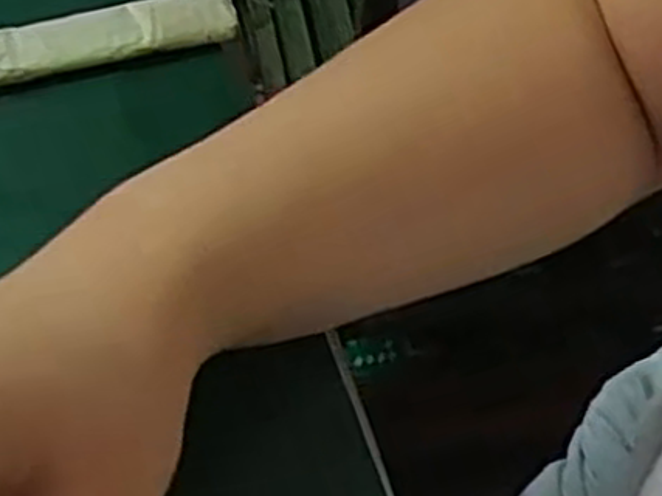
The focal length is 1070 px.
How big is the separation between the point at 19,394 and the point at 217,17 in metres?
0.212

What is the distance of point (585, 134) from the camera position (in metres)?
0.337

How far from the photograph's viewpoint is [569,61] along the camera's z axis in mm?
334

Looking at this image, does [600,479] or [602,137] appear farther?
[600,479]

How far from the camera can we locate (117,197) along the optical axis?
25.3 centimetres

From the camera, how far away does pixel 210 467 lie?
0.293 metres

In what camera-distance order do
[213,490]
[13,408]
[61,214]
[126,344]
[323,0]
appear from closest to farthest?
1. [13,408]
2. [126,344]
3. [213,490]
4. [61,214]
5. [323,0]

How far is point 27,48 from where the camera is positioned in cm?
34.9

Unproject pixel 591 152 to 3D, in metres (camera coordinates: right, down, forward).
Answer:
(0.082, -0.030, 0.341)

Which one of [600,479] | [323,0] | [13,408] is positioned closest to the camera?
[13,408]

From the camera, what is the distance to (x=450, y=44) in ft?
1.079

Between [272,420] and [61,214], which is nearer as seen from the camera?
[272,420]

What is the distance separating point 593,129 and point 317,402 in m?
0.124

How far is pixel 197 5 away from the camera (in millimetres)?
373

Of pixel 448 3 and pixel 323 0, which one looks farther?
pixel 323 0

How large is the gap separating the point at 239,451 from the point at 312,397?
0.083ft

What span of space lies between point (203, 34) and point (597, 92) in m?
0.132

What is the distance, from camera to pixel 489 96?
1.051 feet

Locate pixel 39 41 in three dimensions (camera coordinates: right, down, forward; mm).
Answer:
(-96, -68, 352)

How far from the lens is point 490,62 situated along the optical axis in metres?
0.327

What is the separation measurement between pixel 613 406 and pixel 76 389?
35.4 cm

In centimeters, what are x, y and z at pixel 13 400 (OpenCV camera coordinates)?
(-5.7, 2.7, 19.0)

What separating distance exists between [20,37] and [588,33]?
18.2cm
